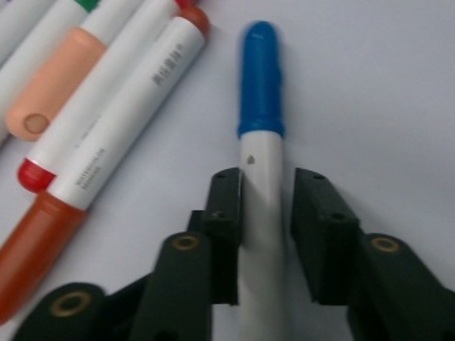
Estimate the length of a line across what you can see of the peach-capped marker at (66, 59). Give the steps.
True size ≈ 1.5 cm
Endpoints: (55, 51), (86, 74)
Size in the image = √((86 - 55)² + (74 - 51)²) = 39 px
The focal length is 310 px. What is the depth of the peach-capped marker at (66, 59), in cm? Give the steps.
Depth = focal length × true size / size in the image = 310 × 1.5 / 39 = 11.9 cm
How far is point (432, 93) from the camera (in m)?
0.125
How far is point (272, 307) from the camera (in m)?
0.084
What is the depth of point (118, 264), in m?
0.114
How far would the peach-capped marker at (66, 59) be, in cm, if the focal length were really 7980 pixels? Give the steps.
Depth = focal length × true size / size in the image = 7980 × 1.5 / 39 = 306.9 cm
